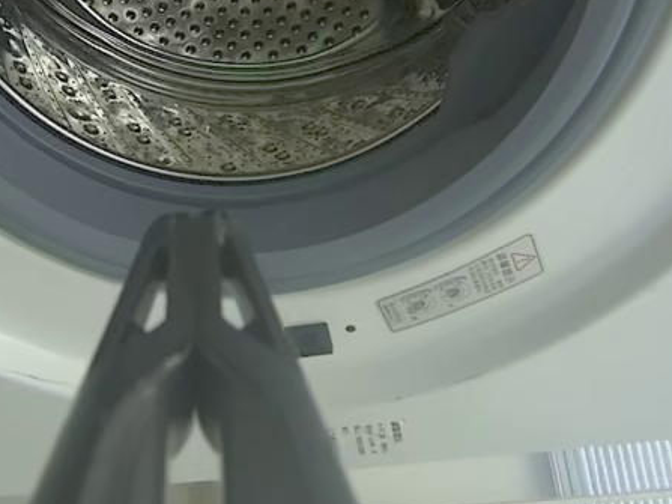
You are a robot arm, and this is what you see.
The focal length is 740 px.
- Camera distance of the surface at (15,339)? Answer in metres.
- 0.396 metres.
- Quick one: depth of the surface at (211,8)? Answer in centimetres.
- 70.1 centimetres.
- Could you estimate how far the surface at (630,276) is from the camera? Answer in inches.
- 14.7 inches.
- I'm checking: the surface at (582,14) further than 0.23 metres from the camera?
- Yes.
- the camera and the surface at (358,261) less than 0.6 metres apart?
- Yes.
